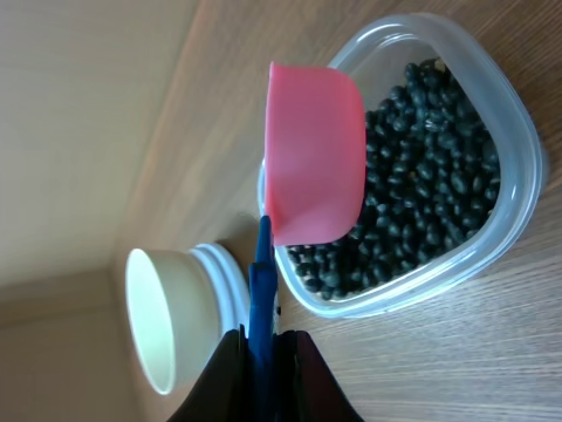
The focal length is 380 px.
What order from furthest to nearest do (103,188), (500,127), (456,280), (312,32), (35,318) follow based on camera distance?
(35,318)
(103,188)
(312,32)
(456,280)
(500,127)

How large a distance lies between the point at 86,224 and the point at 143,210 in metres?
0.211

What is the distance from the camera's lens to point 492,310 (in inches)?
8.51

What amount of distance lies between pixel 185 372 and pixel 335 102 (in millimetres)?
345

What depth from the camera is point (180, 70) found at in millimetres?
527

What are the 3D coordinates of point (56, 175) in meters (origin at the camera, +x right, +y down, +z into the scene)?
(-0.410, -0.065, 0.679)

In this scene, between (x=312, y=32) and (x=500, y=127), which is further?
(x=312, y=32)

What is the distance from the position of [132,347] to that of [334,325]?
0.852 metres

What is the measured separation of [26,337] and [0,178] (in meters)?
0.568

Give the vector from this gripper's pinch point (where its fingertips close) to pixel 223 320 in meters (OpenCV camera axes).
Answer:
(-0.061, 0.086, 0.321)

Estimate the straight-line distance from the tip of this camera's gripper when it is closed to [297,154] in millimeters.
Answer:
66

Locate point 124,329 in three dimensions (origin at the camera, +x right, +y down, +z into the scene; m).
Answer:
(-0.446, 0.339, 1.066)

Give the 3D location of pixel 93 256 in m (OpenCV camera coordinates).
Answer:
(-0.530, 0.127, 1.050)

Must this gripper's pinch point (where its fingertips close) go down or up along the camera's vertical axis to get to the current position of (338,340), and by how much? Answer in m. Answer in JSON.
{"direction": "down", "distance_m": 0.076}

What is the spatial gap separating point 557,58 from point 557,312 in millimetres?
121

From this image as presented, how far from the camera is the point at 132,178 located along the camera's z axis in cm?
77.1

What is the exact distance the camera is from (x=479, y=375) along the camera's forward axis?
0.743 feet

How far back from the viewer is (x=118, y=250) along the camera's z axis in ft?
3.305

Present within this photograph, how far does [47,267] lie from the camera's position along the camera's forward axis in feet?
3.328

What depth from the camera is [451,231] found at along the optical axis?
186 mm

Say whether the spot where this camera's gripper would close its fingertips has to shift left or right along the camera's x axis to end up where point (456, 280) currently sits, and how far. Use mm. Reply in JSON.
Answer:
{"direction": "right", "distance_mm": 77}

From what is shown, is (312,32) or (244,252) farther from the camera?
(244,252)

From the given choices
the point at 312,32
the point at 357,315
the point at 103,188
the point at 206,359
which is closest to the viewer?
the point at 357,315

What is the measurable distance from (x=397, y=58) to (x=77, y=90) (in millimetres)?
492

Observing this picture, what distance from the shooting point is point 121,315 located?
1.093 metres

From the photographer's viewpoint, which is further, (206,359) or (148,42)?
(148,42)

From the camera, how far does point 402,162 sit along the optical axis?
0.203 meters
